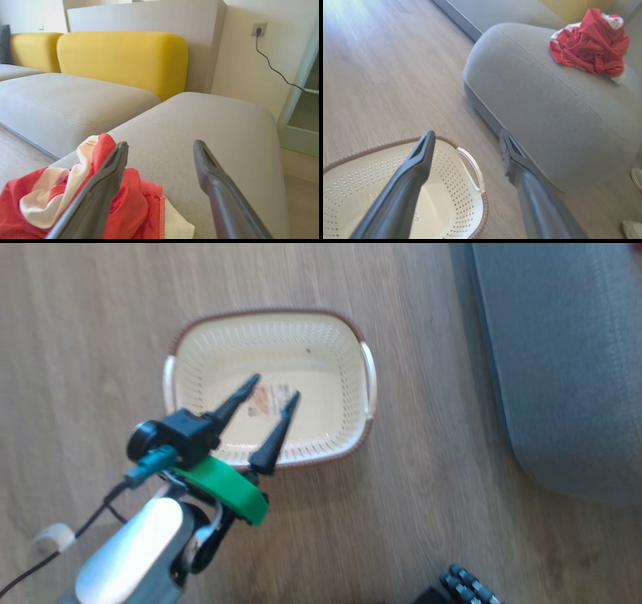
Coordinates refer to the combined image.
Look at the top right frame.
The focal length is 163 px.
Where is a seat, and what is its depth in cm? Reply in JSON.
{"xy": [560, 109], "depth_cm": 41.7}
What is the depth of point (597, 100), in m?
0.386
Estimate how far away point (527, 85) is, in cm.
45.9
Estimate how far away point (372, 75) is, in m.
0.625
